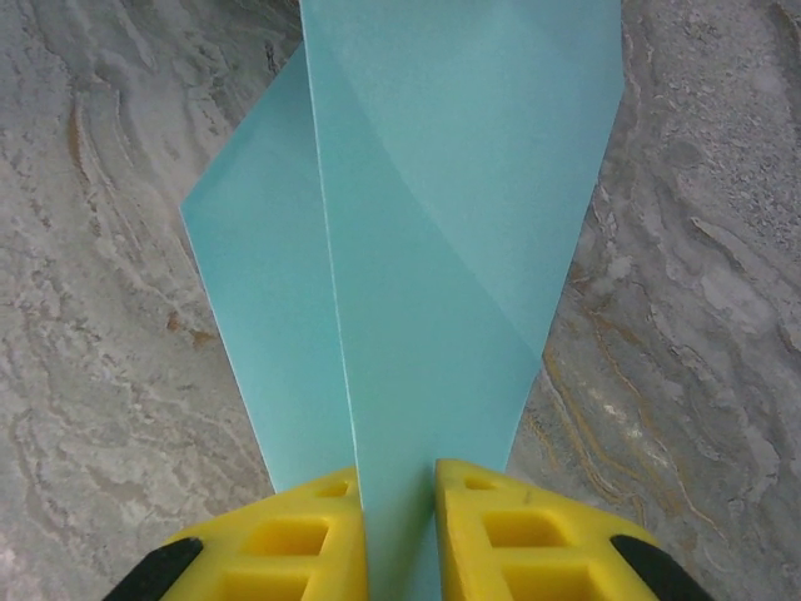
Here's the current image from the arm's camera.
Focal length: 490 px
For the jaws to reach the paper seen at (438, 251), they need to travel 7 mm to the right, 37 mm up and 28 mm forward.
